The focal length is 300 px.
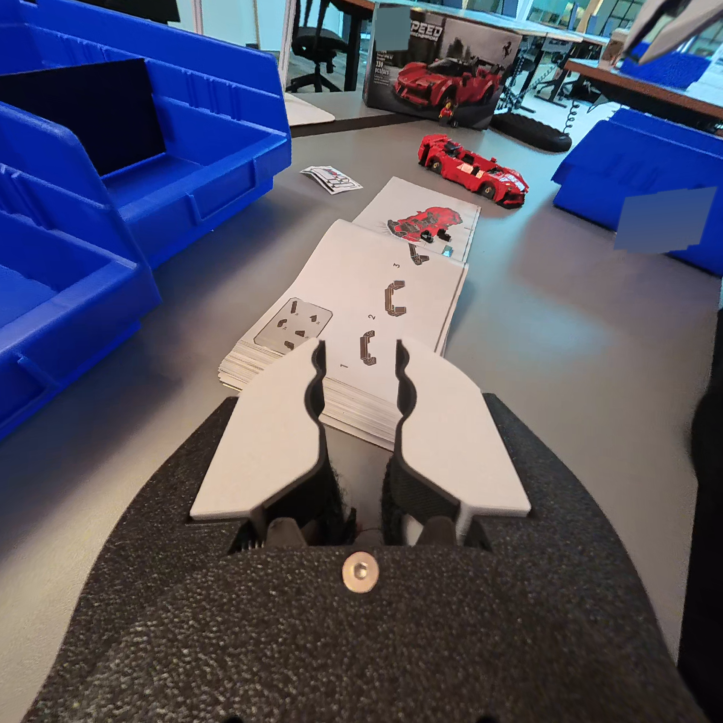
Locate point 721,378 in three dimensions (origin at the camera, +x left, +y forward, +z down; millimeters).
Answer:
(-304, 256, 14)

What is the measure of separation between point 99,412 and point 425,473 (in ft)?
0.582

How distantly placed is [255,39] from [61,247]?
17.969 feet

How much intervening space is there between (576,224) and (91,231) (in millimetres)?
527

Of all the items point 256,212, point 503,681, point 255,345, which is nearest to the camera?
point 503,681

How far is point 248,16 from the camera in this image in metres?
3.582

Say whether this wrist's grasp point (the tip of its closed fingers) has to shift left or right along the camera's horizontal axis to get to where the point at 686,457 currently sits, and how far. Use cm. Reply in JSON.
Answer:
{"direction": "right", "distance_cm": 21.9}

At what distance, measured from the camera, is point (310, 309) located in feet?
0.757

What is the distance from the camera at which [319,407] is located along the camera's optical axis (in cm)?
10.6

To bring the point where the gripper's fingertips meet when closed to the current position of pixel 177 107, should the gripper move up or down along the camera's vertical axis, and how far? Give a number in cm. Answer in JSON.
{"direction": "up", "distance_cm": 23.9}

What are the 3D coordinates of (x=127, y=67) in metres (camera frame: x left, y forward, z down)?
(0.207, 0.269, -0.261)

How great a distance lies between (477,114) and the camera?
24.73 inches

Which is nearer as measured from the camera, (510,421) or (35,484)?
(510,421)

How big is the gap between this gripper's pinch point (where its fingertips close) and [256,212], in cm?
23.9

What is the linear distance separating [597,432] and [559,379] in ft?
0.143

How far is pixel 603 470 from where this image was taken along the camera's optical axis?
18.8 centimetres

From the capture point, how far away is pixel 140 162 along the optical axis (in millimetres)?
312

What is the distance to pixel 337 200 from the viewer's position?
0.350 metres

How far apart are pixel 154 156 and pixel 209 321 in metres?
0.250

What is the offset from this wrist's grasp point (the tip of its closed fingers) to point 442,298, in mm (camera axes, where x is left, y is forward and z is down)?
(-66, 100, -42)

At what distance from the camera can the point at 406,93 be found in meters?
0.606

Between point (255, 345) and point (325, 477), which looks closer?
point (325, 477)

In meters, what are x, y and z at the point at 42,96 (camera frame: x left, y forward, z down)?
(0.239, 0.228, -0.199)

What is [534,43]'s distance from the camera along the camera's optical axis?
128.91 inches

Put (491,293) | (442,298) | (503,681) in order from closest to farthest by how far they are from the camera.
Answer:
(503,681), (442,298), (491,293)

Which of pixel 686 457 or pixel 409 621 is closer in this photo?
pixel 409 621

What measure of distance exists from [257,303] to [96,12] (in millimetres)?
311
